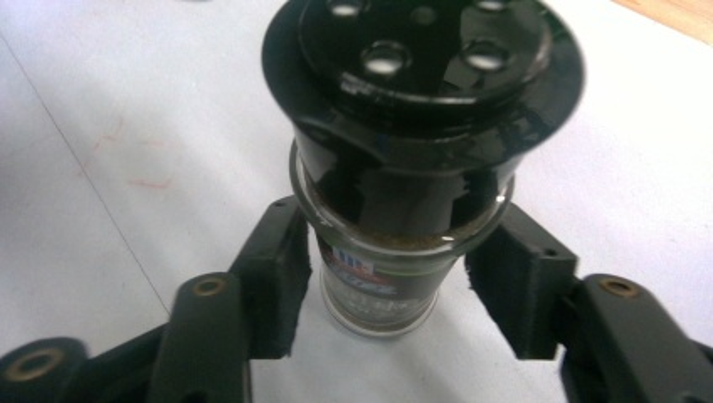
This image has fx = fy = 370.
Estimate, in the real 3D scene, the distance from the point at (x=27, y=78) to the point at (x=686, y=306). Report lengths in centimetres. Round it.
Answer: Somewhere around 32 cm.
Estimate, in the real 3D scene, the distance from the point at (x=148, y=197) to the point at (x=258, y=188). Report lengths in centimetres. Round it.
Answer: Somewhere around 5 cm.
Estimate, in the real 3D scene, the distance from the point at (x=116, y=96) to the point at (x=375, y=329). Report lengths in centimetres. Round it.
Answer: Somewhere around 17 cm.
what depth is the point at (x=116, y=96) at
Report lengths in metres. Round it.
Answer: It's about 0.19 m away.
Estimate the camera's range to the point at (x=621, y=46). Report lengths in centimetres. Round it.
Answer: About 21 cm.
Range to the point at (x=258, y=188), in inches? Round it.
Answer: Depth: 6 in.
